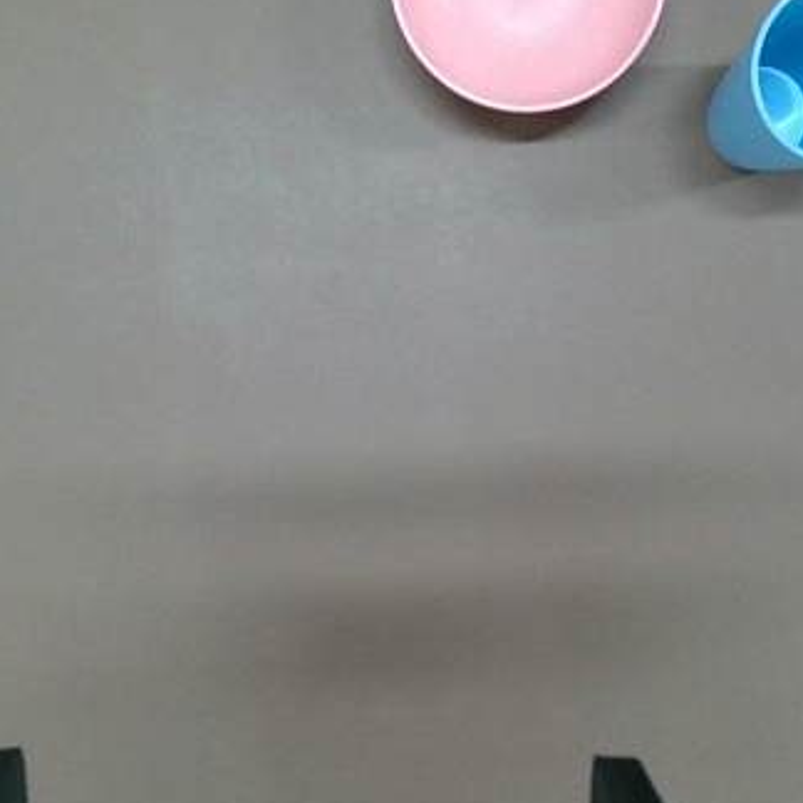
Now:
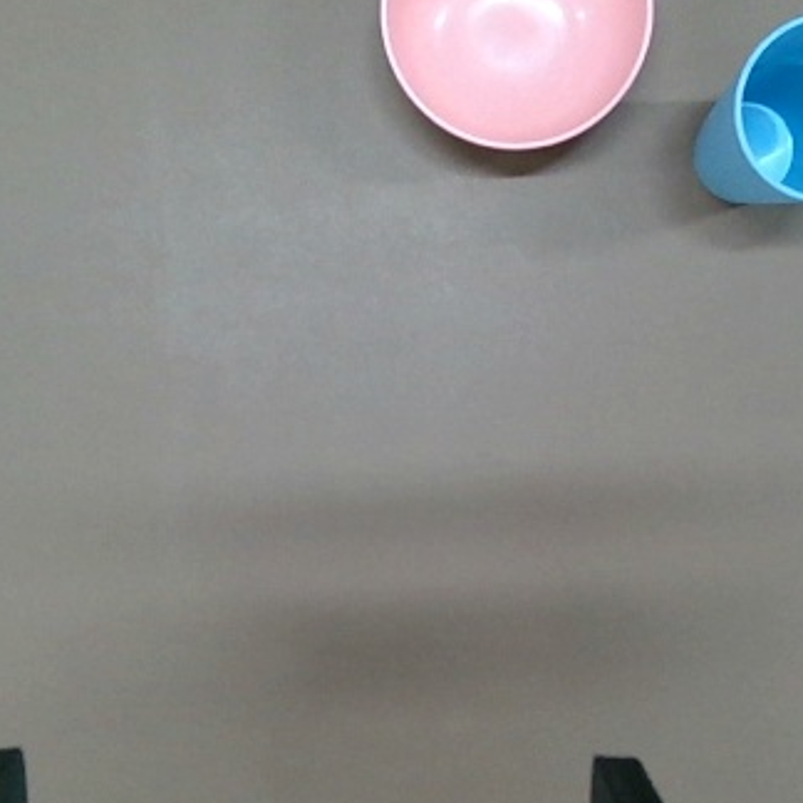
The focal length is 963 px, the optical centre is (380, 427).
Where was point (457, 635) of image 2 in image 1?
[462, 607]
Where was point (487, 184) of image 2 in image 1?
[496, 149]
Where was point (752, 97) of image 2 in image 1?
[767, 60]
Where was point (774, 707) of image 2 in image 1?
[781, 681]
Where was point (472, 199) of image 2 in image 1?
[480, 164]
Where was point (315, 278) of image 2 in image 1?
[321, 244]
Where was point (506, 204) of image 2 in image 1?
[515, 169]
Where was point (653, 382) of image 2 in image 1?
[662, 352]
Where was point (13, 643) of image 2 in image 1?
[14, 612]
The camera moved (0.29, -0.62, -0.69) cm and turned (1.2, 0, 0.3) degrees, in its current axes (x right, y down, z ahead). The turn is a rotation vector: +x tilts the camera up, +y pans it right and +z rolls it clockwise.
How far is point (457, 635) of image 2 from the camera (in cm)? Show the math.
Same point in image 1: (462, 607)
Lens distortion: small
Without the rotation = (462, 607) rotated by (-1.2, 0, -0.3) degrees = (463, 628)
Disparity in y = 628 - 635 = -7 px, too small to triangulate
Depth by eye ≈ 55.8 cm
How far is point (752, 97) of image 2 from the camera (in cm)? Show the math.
Same point in image 1: (767, 60)
Lens distortion: small
Without the rotation = (767, 60) rotated by (-1.2, 0, -0.3) degrees = (762, 81)
Disparity in y = 81 - 97 = -16 px
Pixels from centre = 81 - 427 = -346 px
Depth = (focal length * move down - pixels from centre * move ahead) / disparity = (963 * (-0.62) - (-346) * (-0.69)) / (-16) = (-597.06 - 238.74) / (-16) = -835.8 / (-16) = 52.2 cm
